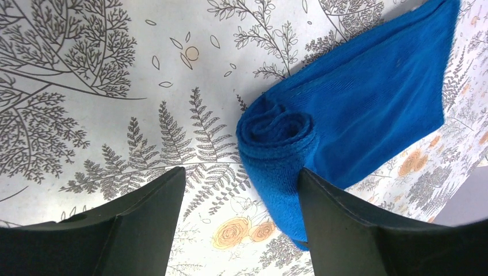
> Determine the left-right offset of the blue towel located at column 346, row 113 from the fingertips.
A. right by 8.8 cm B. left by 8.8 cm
A.
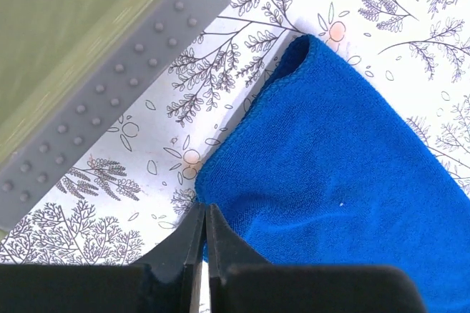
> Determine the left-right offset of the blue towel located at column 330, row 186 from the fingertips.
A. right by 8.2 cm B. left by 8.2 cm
A.
